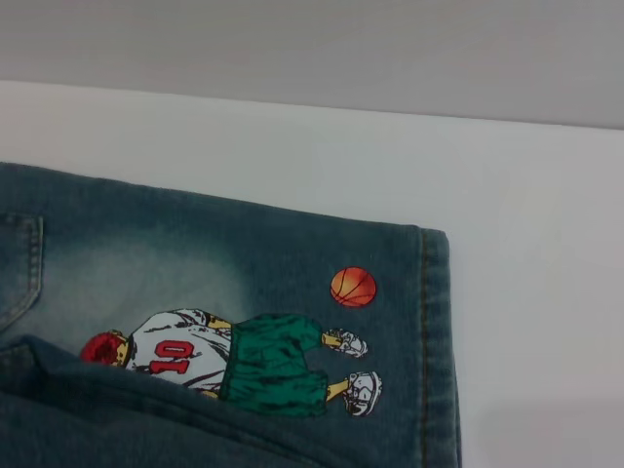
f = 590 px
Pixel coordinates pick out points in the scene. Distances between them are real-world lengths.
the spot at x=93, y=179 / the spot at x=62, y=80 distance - 14 cm.
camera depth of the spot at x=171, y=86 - 47 cm.
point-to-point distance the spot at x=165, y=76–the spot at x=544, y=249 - 31 cm.
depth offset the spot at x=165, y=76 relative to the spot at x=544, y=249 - 9 cm.
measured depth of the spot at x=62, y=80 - 48 cm.
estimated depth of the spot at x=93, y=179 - 40 cm.
